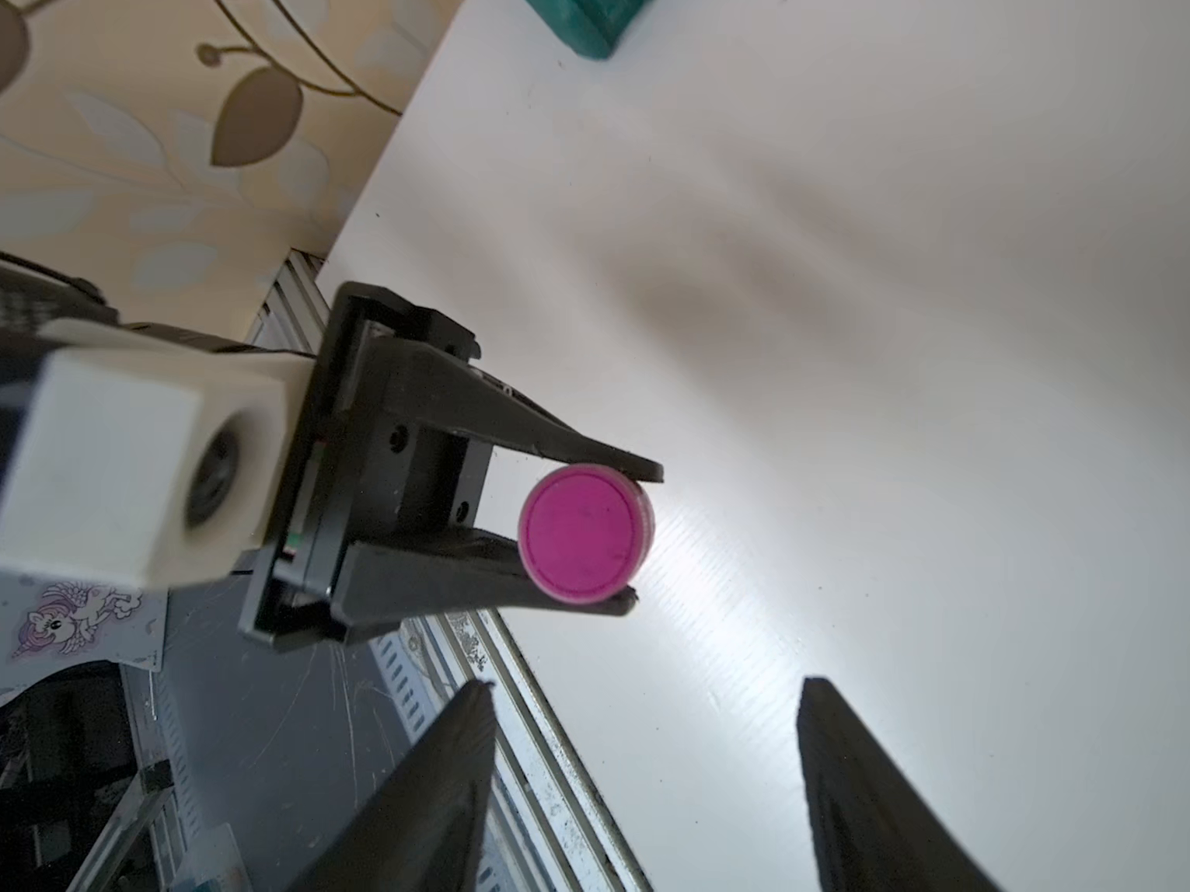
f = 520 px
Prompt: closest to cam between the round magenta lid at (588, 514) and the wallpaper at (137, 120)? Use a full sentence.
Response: Comparing how far the round magenta lid at (588, 514) and the wallpaper at (137, 120) are from the camera, the nearer is the round magenta lid.

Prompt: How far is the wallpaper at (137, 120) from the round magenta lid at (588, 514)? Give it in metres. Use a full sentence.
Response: Measured in 3D, the distance from the wallpaper at (137, 120) to the round magenta lid at (588, 514) is 0.581 m.

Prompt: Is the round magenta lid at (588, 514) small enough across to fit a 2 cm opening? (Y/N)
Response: N

